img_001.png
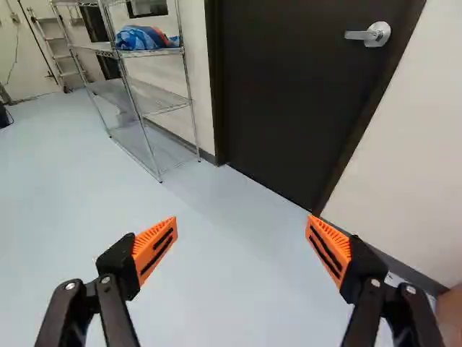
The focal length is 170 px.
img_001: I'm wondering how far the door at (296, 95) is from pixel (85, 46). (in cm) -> 142.1
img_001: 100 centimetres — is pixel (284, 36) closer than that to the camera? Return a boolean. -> True
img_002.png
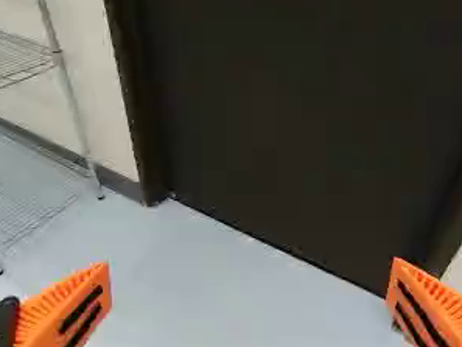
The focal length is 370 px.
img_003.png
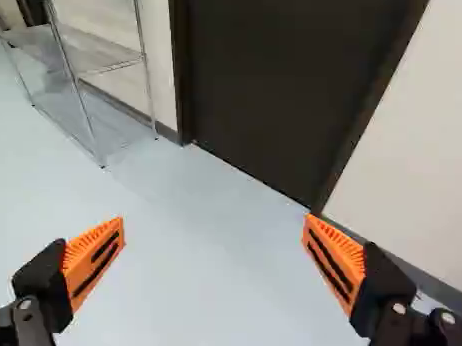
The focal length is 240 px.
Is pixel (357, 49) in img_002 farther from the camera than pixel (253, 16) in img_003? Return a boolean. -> False
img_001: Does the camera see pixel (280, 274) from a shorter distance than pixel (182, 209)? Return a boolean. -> True
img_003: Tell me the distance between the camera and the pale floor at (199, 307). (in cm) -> 80.6
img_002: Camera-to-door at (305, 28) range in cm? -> 71.1
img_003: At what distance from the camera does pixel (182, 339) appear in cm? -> 73.3
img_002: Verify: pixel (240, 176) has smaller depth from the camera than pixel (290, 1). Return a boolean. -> False
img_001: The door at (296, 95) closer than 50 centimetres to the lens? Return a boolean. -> False
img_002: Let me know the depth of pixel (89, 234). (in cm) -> 116.9
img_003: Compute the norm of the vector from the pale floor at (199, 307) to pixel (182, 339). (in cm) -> 10.4
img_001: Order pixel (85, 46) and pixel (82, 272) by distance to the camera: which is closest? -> pixel (82, 272)
